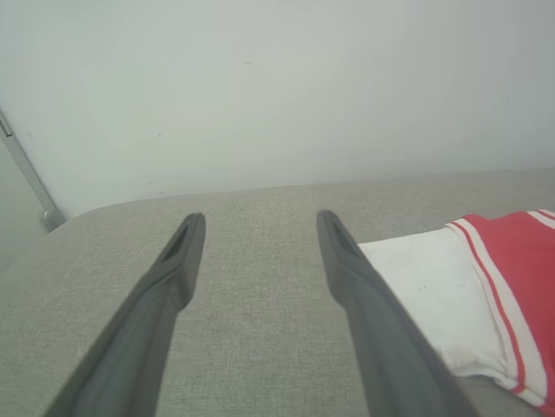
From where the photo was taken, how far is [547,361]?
159 millimetres

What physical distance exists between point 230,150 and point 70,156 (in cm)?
37.3

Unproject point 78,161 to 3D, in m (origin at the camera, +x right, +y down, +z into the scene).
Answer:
(-0.454, -0.108, 0.628)

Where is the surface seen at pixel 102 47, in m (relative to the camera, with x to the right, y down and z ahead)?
(-0.323, -0.298, 0.496)

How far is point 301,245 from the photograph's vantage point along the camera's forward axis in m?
0.287

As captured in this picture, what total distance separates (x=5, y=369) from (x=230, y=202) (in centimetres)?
27.4

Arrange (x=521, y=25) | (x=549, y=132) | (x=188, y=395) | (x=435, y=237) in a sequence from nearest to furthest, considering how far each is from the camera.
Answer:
(x=188, y=395) < (x=435, y=237) < (x=521, y=25) < (x=549, y=132)

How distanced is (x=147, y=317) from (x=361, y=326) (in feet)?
0.169

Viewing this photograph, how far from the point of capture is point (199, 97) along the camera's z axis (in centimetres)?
53.8

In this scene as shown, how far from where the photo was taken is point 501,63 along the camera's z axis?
47.8 centimetres

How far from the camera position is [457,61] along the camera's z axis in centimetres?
48.2

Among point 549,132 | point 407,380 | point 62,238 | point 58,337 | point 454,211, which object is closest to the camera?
point 407,380

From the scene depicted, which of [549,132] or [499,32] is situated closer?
[499,32]

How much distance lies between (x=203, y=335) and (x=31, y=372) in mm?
133

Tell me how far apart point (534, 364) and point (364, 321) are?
17.4 centimetres

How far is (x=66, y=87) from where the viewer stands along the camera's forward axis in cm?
53.8

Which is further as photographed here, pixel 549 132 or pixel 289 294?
pixel 549 132

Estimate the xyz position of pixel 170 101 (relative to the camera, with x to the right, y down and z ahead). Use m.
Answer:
(-0.211, -0.212, 0.545)

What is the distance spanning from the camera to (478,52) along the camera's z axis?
1.547 feet

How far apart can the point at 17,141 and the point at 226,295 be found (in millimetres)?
691

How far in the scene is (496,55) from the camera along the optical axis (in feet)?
1.548

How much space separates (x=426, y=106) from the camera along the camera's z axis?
52.5 centimetres

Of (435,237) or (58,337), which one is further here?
(435,237)
